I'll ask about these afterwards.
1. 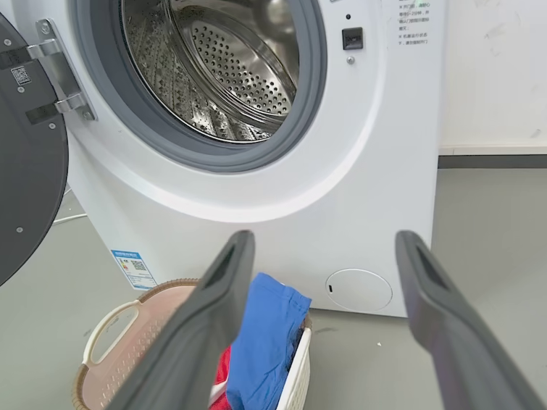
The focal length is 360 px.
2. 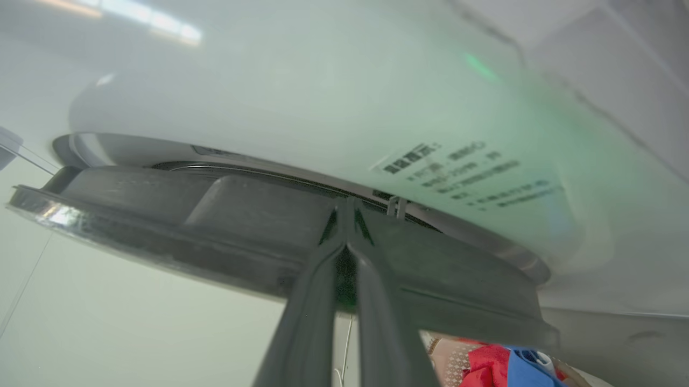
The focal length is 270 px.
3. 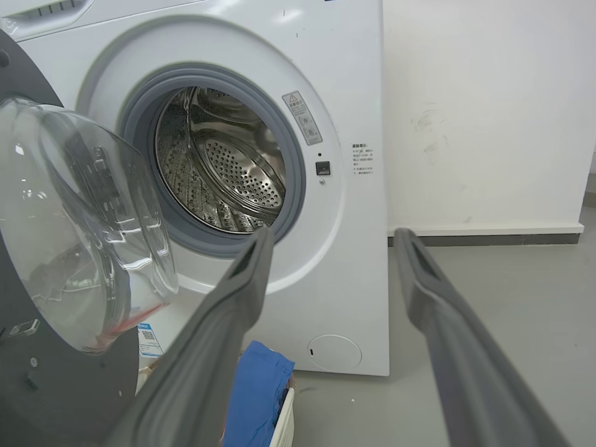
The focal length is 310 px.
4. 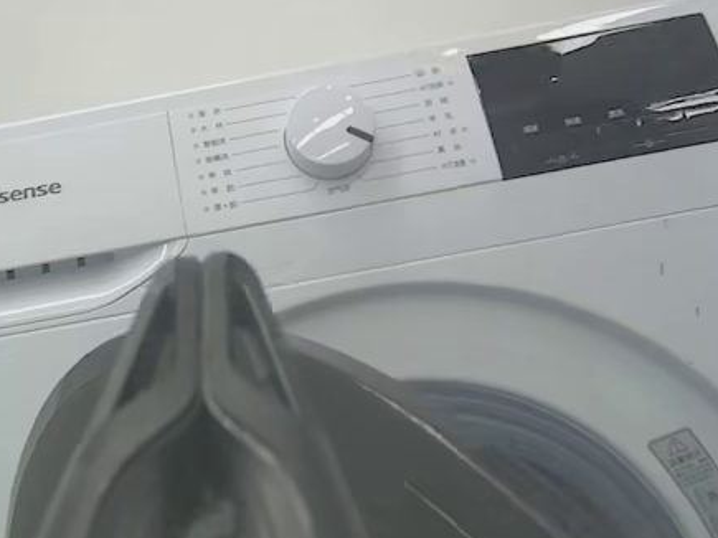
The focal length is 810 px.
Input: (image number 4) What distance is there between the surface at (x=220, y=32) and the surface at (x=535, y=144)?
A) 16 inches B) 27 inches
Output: B) 27 inches
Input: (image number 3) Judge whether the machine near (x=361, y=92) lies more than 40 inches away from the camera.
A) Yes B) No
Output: B) No
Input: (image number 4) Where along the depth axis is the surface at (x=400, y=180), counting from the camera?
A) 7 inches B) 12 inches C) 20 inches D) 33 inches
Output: C) 20 inches
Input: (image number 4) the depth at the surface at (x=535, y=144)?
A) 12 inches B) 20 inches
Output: B) 20 inches
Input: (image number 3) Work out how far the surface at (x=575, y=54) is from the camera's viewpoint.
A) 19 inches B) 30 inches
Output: B) 30 inches
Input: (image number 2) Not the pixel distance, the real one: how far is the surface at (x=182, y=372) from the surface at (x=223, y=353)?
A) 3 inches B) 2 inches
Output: A) 3 inches
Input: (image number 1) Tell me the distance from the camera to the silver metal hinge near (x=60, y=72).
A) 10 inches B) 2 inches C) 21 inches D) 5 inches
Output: C) 21 inches
